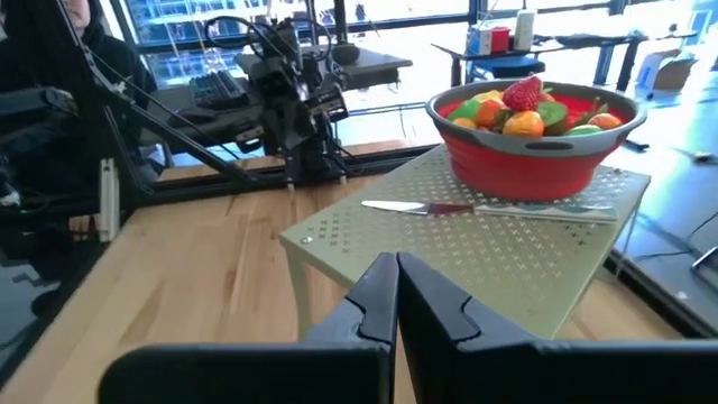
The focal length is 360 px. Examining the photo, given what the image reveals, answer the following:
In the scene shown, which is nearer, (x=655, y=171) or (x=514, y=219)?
(x=514, y=219)

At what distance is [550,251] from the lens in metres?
0.287

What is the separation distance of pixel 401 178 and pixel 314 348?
0.387 m

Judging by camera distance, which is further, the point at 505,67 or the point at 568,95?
the point at 505,67

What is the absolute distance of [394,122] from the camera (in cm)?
353.5

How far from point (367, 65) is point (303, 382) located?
112.8cm

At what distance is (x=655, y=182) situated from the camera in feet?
7.489

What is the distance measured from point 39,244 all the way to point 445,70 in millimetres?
3580

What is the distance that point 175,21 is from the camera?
3.246 meters

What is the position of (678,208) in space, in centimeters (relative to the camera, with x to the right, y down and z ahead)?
(175.3, 3.5, 202.8)

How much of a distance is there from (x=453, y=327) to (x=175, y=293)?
528 mm

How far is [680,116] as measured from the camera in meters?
3.170

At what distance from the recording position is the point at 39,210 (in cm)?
70.1

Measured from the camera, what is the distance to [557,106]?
12.92 inches

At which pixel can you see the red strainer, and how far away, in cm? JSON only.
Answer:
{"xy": [527, 163], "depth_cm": 29.8}

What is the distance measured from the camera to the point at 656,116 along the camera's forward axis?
321.3 cm

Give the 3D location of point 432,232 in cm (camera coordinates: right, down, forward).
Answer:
(5.8, 2.7, 32.3)

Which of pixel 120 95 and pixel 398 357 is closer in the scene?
pixel 398 357
